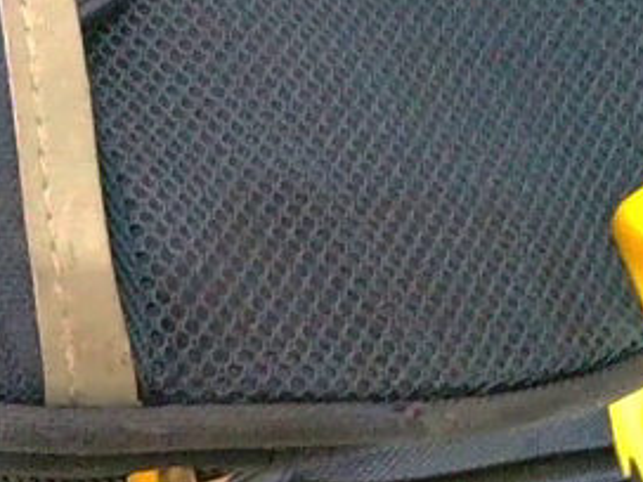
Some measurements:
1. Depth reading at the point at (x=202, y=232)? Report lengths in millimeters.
115
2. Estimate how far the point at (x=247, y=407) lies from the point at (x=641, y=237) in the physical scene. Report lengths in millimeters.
58
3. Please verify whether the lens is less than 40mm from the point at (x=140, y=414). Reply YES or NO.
NO
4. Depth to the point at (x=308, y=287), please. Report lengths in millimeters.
119
